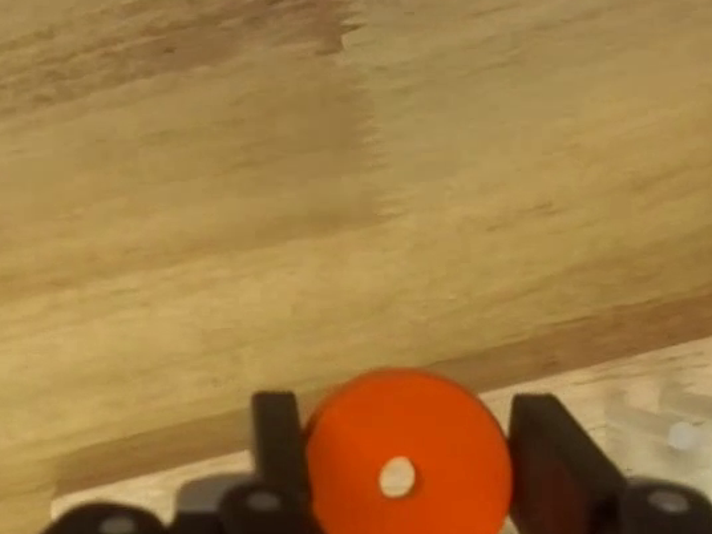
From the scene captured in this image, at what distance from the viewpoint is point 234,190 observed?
24.9 centimetres

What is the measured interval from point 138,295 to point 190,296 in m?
0.013

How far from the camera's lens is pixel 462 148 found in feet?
0.847

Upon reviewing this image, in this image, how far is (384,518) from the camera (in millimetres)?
163

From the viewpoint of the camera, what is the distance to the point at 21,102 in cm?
24.2

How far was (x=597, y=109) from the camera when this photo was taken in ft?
0.864

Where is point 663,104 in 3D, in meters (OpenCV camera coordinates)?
(0.077, -0.041, 0.266)

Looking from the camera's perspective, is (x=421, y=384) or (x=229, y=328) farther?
(x=229, y=328)

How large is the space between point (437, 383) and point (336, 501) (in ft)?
0.090

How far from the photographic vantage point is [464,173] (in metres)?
0.258

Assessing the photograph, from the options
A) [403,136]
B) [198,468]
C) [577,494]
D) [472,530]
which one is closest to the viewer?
[577,494]

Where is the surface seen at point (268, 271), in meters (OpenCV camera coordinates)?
(-0.022, 0.001, 0.250)

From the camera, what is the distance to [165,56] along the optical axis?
0.814 feet

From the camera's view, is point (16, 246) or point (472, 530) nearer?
point (472, 530)

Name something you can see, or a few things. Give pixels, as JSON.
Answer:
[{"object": "orange ring", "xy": [401, 533]}]

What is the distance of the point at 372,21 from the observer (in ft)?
0.840

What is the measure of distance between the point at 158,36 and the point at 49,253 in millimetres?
61
